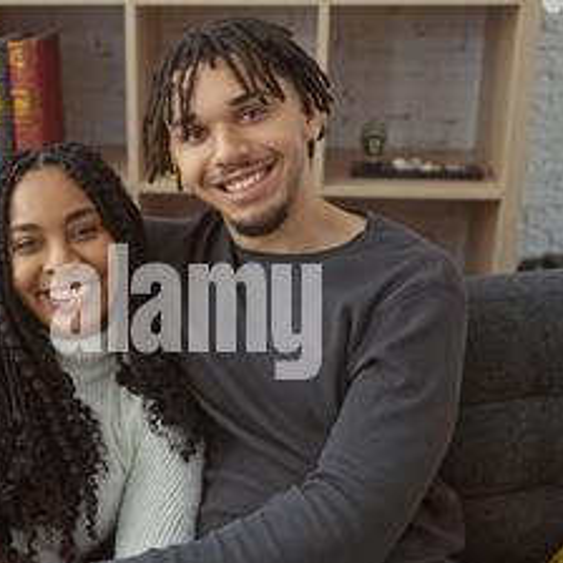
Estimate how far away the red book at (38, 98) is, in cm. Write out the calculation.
Edges: (32, 35), (40, 146)
True size ≈ 23.9 cm
Apparent size = √((40 − 32)² + (146 − 35)²) = 111 px
Focal length ≈ 1000 px
Depth = focal length × true size / apparent size = 1000 × 23.9 / 111 = 215.3 cm
